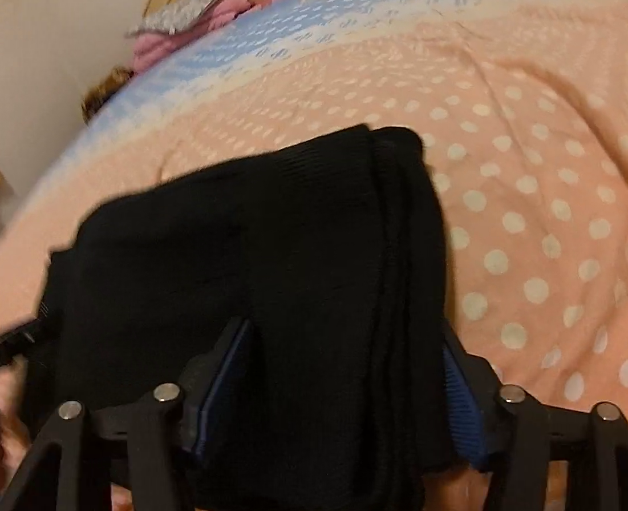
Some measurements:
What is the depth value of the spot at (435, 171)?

The spot at (435, 171) appears at a camera distance of 14.8 centimetres.

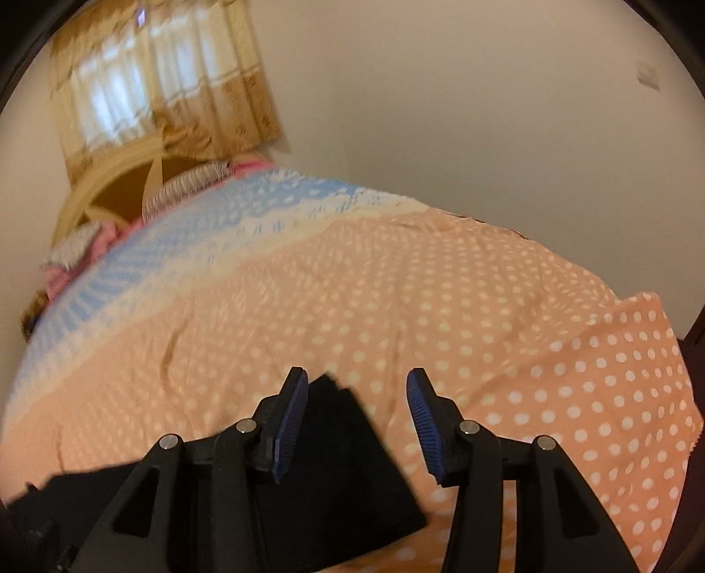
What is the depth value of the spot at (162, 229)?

The spot at (162, 229) appears at a camera distance of 74.2 centimetres.

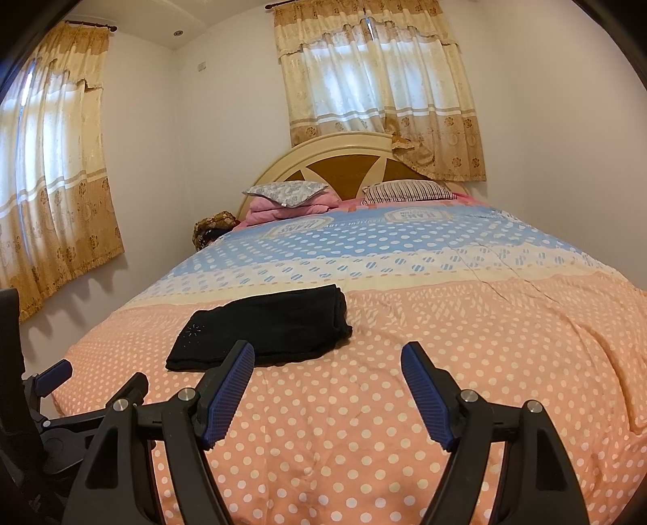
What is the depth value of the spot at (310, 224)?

The spot at (310, 224) appears at a camera distance of 113.9 centimetres.

